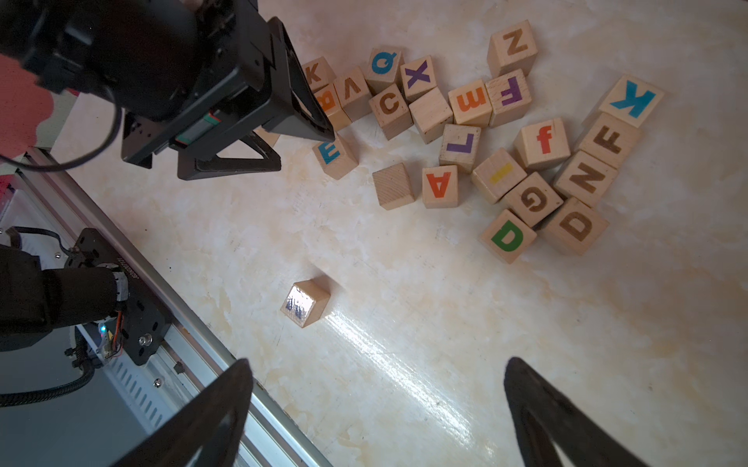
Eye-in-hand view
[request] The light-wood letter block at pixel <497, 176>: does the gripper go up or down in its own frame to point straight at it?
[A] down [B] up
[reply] B
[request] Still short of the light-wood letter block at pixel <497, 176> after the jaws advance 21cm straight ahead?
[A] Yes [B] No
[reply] B
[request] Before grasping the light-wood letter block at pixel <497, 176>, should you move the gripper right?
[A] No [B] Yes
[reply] B
